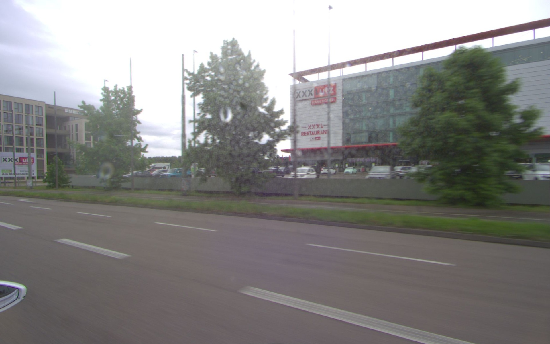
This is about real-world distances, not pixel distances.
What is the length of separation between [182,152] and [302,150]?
56.7 m

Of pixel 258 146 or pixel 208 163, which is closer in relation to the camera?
pixel 208 163

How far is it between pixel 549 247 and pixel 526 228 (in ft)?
2.71

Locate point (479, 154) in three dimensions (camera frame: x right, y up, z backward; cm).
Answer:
(808, 87, -1116)

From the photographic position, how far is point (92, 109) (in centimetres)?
2686

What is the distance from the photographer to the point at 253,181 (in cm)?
1895

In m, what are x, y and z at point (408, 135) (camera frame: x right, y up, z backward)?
(6.36, 1.94, -13.45)

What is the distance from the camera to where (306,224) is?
31.5 feet

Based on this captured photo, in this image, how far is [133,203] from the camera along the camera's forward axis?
51.8ft

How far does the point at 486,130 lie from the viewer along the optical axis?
1090cm

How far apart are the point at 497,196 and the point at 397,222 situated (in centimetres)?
549

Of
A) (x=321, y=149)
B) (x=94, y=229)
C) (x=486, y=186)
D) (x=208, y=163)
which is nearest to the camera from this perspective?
(x=94, y=229)

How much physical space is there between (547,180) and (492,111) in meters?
7.84

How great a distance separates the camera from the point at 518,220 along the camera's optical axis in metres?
9.02

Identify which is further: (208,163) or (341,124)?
(341,124)

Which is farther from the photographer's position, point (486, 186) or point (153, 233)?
point (486, 186)

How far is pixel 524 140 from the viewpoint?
10.8m

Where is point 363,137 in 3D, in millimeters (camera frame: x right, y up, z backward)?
(22591, 9908, -72245)

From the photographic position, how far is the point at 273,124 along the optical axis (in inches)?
759

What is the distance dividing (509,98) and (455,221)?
709cm

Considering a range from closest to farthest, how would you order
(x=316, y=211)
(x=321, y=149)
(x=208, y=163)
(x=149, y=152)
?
1. (x=316, y=211)
2. (x=208, y=163)
3. (x=149, y=152)
4. (x=321, y=149)

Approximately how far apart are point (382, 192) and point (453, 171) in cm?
806

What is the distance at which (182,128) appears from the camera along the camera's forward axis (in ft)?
66.2
